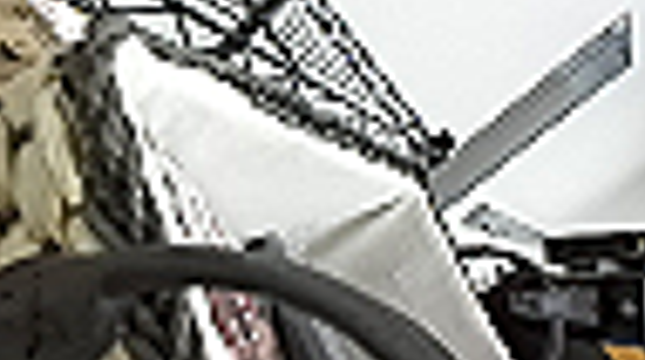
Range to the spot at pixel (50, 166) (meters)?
The camera is 0.144 m from the spot at pixel (50, 166).

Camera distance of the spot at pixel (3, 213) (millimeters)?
About 147 mm from the camera.

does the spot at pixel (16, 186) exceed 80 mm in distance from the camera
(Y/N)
Y

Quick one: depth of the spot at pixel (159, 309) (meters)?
I'd say 0.132 m.

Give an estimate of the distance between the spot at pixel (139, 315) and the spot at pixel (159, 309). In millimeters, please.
Around 4 mm.

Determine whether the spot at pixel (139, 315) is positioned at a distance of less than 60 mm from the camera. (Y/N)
N

